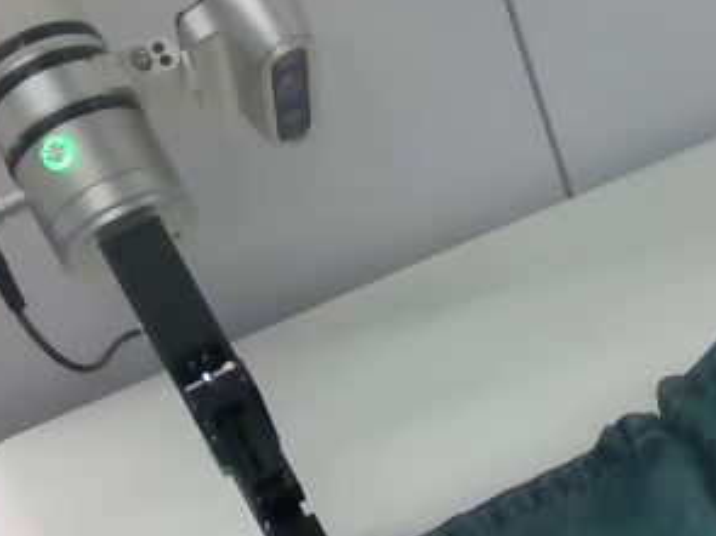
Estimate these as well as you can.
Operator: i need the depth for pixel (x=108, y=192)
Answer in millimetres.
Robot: 529 mm
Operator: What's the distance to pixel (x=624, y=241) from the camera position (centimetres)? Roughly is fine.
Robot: 82 cm
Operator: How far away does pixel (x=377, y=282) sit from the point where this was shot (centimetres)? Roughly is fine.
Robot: 92 cm
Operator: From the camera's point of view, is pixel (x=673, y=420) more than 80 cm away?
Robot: no
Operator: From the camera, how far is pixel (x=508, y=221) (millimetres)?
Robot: 936 mm
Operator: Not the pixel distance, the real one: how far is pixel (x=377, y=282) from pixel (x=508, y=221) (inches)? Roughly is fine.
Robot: 4 in
